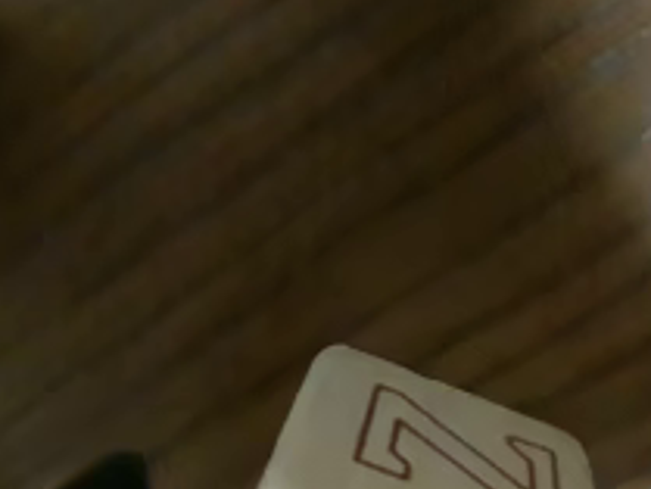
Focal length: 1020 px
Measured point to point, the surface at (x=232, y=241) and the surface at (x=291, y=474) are 32 millimeters apart.
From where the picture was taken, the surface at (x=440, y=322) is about 104 millimeters away.
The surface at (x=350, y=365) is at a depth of 102 millimeters.
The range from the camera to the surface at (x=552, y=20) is 94 millimeters.
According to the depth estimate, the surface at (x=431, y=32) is 96 millimeters from the camera.
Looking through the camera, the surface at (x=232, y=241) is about 105 millimeters away.
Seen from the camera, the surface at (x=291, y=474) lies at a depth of 79 millimeters.
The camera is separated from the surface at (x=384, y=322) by 105 millimeters.
